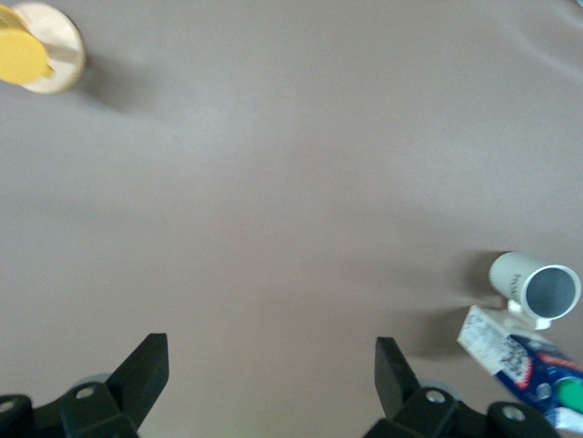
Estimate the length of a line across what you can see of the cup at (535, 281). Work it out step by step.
Real span: about 7.3 cm
Opposite edges: (522, 306), (546, 262)
Span in pixels = sqrt((546 - 522)^2 + (306 - 262)^2) = 50 px
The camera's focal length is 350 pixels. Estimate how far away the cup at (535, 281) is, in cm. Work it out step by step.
Distance from the camera = focal length * real span / span in pixels = 350 * 7.3 / 50 = 51.1 cm
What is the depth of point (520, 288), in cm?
51.1
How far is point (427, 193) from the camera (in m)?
0.579
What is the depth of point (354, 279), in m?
0.605
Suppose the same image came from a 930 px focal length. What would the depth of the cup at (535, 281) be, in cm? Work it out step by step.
Distance from the camera = focal length * real span / span in pixels = 930 * 7.3 / 50 = 135.8 cm
